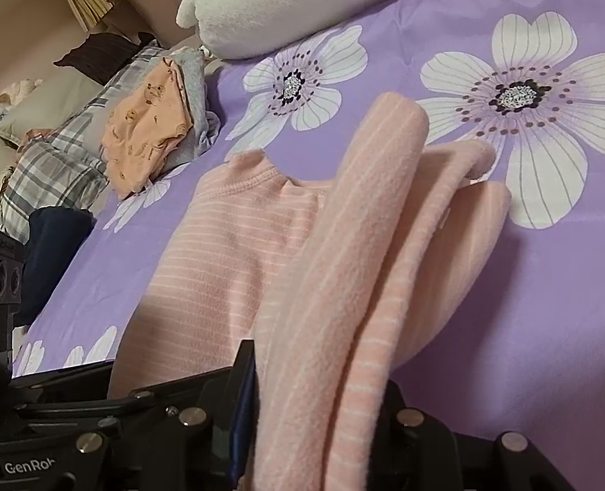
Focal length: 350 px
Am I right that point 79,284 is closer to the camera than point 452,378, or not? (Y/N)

N.

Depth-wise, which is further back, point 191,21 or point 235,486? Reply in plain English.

Of point 191,21 and point 235,486, the one with the larger depth is point 191,21.

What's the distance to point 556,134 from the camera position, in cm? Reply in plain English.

The distance from the camera to point 556,134 is 17.5 centimetres.

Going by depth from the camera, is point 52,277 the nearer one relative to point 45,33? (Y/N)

Y.

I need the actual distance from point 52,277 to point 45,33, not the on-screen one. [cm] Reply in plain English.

The Euclidean distance from point 52,277 to point 45,33 measures 141.8 centimetres.

